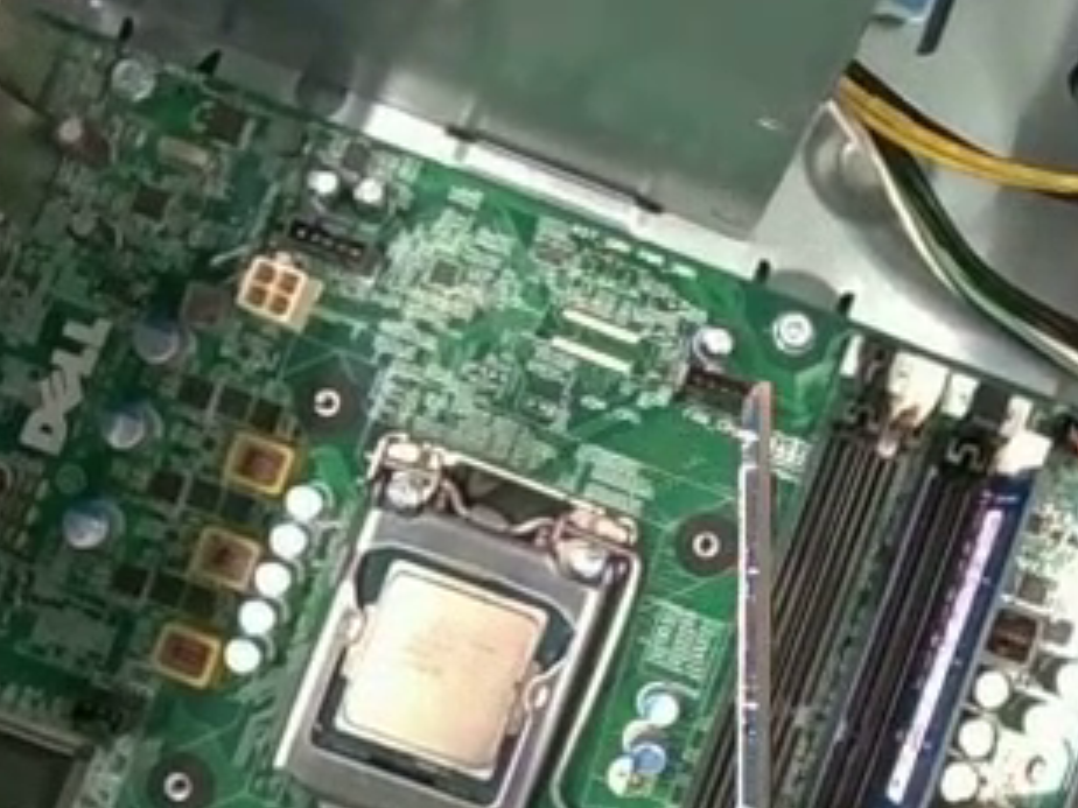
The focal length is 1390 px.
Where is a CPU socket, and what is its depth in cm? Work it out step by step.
Position in the image: (488, 585)
Opposite edges: (326, 621), (588, 709)
Span in the image = sqrt((588 - 326)^2 + (709 - 621)^2) = 276 px
Actual span: about 5.0 cm
Distance = focal length * actual span / span in the image = 1390 * 5.0 / 276 = 25.2 cm
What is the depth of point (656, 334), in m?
0.264
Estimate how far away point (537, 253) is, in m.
0.263
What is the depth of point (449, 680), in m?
0.252
